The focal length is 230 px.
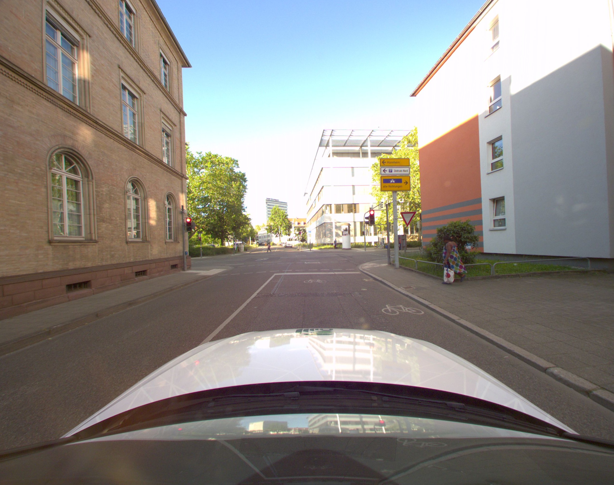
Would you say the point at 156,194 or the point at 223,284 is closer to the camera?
the point at 223,284

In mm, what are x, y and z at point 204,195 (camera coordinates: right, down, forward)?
(-13135, -5605, 28274)

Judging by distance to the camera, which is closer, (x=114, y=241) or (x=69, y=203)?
(x=69, y=203)

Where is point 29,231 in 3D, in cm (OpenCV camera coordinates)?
(-721, -26, 587)

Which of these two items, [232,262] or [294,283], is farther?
[232,262]

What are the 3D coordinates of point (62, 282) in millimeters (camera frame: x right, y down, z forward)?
(-7106, 1154, 6558)

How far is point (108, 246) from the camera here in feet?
27.7

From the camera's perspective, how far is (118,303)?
20.9ft

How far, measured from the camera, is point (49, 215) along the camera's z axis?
6.37 m

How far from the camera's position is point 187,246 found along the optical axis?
14972 millimetres

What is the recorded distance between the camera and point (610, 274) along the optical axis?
7.22 metres

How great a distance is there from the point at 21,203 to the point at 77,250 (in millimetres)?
1922

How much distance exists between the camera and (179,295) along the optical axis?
7.64 meters

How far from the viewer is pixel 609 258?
7.39 metres

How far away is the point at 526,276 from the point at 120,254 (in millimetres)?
14556

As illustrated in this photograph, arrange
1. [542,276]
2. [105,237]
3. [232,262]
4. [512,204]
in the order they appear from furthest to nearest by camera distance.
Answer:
[232,262]
[512,204]
[105,237]
[542,276]

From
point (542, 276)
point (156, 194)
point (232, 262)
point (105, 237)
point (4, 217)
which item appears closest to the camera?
point (4, 217)

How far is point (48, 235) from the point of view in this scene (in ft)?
20.9

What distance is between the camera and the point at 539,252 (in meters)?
9.21

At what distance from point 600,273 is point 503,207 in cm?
451

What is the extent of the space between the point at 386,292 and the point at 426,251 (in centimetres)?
554

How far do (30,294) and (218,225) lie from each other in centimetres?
4144

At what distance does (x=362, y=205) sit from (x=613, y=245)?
41.4 metres
